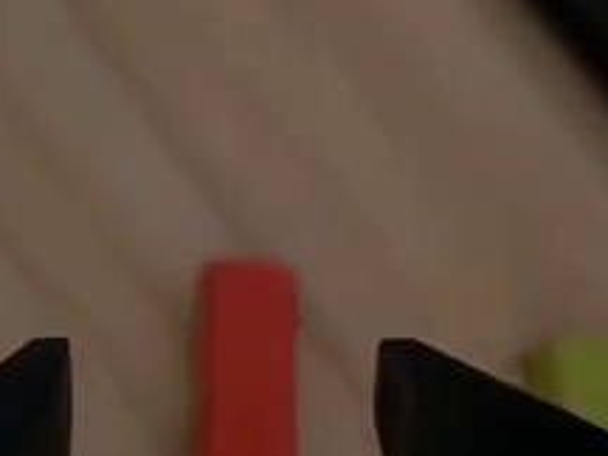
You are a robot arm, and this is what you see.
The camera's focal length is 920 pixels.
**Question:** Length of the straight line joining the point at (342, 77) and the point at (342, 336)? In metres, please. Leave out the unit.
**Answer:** 0.078

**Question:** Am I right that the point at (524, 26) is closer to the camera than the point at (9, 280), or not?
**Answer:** No.

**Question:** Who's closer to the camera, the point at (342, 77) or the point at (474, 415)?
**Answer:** point at (474, 415)

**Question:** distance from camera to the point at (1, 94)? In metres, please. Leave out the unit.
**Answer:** 0.239

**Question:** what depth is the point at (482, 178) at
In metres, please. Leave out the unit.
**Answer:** 0.283

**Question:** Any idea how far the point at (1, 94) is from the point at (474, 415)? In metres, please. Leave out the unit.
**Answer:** 0.189

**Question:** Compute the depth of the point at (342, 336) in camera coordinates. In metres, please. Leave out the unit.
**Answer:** 0.252

